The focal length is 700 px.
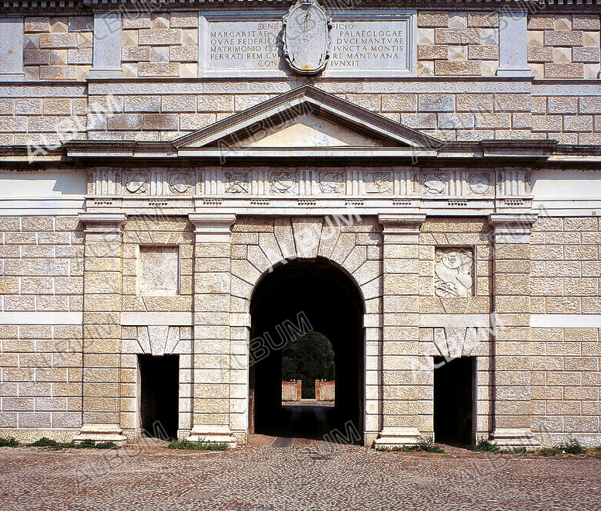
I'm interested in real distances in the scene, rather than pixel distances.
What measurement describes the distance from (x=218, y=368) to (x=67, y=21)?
8.46 meters

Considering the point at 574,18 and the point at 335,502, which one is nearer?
the point at 335,502

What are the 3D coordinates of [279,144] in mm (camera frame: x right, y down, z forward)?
(-442, -2398, 15013)

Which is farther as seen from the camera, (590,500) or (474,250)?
(474,250)

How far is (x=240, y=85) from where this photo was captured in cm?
1527

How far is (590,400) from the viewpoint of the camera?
14641 millimetres

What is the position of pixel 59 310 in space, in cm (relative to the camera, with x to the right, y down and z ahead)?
(-522, 120, 1521)

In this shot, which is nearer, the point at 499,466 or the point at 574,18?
the point at 499,466

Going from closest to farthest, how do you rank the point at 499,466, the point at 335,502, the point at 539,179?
1. the point at 335,502
2. the point at 499,466
3. the point at 539,179

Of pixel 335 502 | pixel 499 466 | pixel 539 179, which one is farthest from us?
pixel 539 179

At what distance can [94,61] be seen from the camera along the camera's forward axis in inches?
611

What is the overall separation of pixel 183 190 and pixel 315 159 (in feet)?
9.67

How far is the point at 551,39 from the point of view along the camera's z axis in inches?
603

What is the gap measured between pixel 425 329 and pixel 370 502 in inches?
221

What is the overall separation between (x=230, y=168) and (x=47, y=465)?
684 centimetres

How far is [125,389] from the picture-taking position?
49.2 ft

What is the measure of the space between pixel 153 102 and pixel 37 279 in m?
4.63

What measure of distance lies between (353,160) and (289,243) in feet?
7.37

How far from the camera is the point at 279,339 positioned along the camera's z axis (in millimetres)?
21859

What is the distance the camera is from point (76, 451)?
46.8 ft

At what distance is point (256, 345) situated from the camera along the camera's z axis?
19.0m

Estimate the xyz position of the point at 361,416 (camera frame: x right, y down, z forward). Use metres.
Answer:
(1.35, 3.56, 15.50)

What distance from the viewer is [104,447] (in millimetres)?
14544
